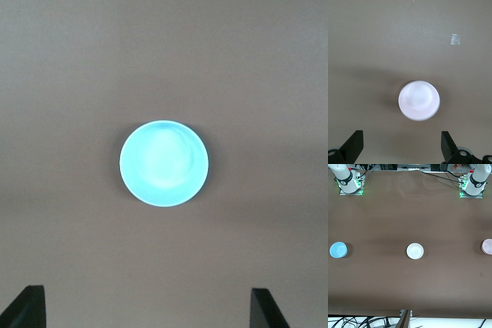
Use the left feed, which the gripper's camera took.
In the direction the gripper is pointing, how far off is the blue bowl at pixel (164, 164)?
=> 357 mm
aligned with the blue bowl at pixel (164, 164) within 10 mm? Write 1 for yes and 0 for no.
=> 0
